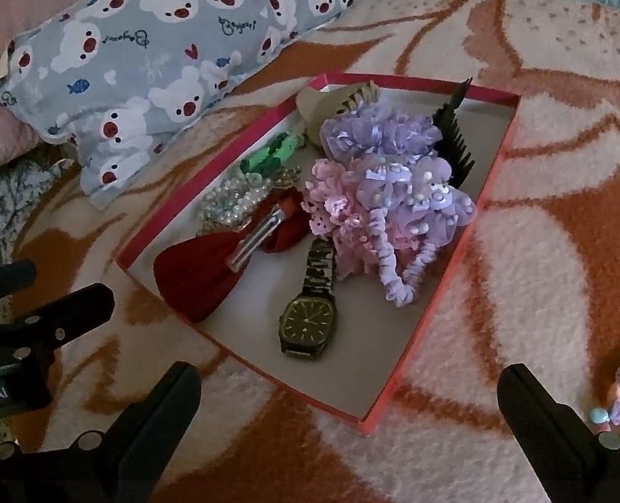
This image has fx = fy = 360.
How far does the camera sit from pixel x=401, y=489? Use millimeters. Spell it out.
One hundred twenty-two millimetres
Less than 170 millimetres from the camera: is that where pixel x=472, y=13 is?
No
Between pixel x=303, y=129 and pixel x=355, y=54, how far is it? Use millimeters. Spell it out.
One hundred eighty-six millimetres
